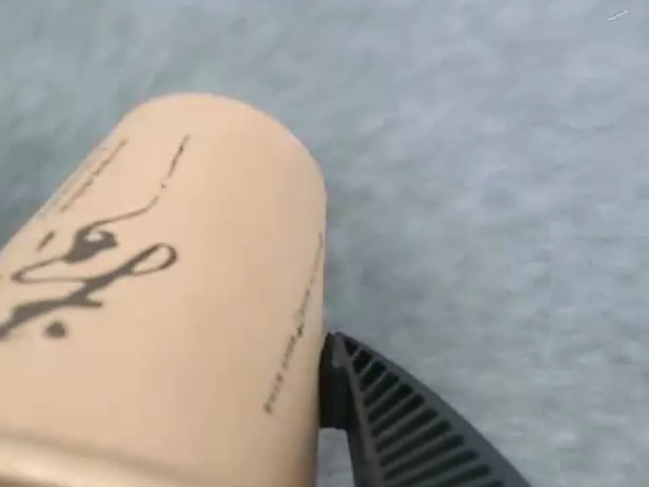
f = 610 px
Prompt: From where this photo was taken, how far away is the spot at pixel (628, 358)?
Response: That's 25.9 centimeters.

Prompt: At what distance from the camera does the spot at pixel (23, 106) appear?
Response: Around 23.8 centimeters.

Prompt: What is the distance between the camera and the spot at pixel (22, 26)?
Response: Maybe 25.5 centimeters.

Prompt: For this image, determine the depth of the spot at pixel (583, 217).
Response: I'd estimate 28.7 centimeters.

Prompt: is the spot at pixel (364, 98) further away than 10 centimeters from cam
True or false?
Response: True

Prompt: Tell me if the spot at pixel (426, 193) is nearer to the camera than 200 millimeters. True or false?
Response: False

